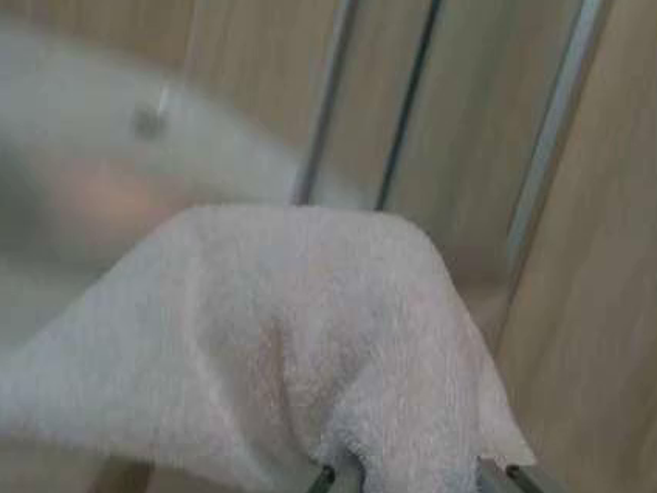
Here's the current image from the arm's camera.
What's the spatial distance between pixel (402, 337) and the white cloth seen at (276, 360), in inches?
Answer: 1.8 inches.
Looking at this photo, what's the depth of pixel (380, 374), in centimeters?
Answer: 16.6 centimeters.
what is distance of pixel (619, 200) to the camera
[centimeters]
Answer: 66.8 centimeters.
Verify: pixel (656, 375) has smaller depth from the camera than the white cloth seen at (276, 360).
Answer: No.
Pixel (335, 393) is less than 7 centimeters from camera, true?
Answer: No.
